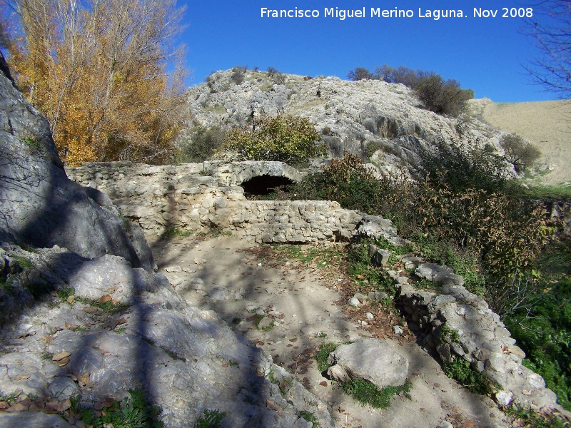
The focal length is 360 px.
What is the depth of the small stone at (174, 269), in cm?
708.2
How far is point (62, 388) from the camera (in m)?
1.891
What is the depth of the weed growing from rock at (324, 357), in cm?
459.4
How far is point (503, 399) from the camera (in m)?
3.799
